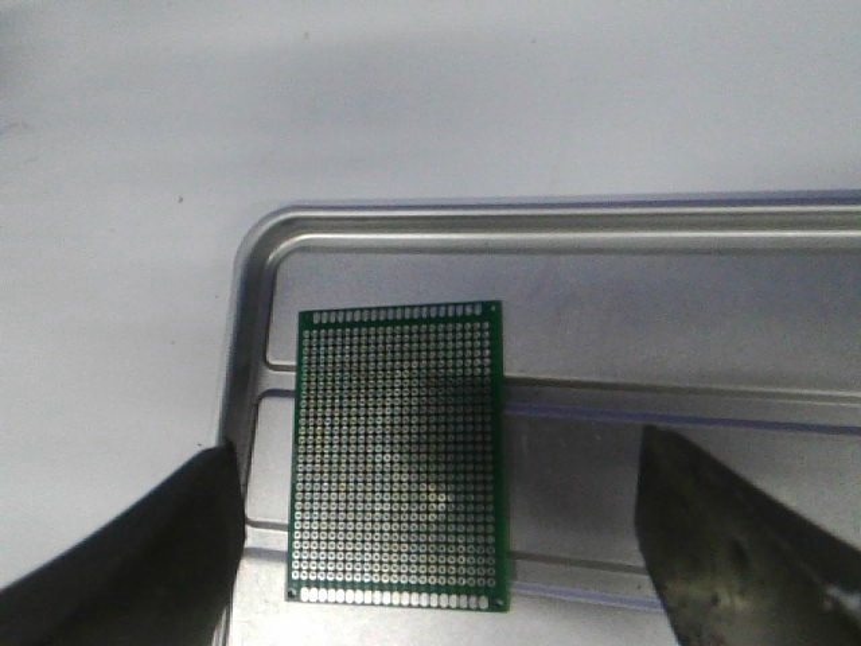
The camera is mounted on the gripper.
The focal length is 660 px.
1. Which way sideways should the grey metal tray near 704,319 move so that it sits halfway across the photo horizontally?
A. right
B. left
B. left
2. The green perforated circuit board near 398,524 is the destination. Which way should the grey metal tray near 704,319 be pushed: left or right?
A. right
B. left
B. left
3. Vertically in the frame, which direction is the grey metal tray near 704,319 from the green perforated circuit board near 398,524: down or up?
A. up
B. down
A. up
